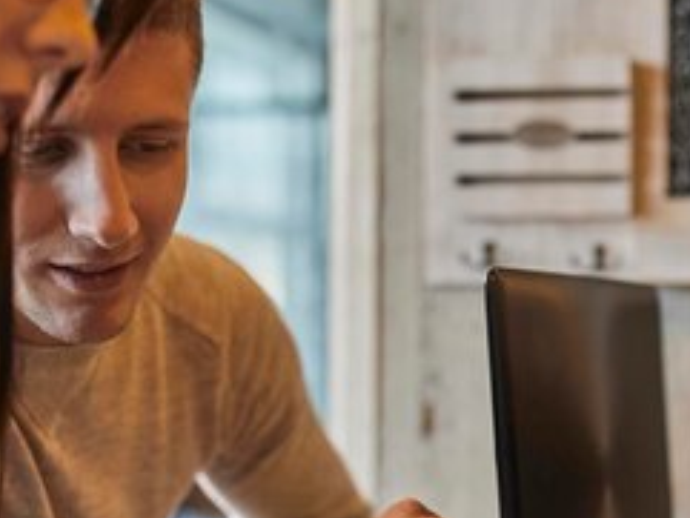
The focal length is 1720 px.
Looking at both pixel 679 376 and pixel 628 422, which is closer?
pixel 628 422

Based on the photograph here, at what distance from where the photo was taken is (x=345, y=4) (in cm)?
346

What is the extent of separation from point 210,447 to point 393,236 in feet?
5.08

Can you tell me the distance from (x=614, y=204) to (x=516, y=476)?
6.10ft

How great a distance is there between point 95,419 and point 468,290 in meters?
1.67

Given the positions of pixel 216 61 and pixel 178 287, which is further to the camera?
pixel 216 61

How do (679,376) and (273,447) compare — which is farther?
(679,376)

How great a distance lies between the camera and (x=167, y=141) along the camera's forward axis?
5.08 ft

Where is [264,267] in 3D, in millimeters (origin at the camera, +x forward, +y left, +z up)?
(3645, 167, -19)

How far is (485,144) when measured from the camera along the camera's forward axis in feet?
10.8

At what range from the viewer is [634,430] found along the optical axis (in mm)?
1857

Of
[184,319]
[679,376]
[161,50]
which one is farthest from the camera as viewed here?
[679,376]

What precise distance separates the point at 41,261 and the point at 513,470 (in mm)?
456

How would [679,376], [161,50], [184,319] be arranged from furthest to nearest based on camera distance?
[679,376]
[184,319]
[161,50]

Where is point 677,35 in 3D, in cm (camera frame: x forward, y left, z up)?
(321, -62, 42)

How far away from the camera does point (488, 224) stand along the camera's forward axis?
10.7 feet

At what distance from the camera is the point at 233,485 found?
1.94 metres

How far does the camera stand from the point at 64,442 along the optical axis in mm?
1679

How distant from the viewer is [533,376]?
4.84 ft

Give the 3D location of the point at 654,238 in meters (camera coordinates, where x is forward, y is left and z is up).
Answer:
(3.17, -0.57, 0.04)

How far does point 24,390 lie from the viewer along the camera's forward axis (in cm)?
164

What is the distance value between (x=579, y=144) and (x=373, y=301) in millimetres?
511

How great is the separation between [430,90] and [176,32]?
1.84 m
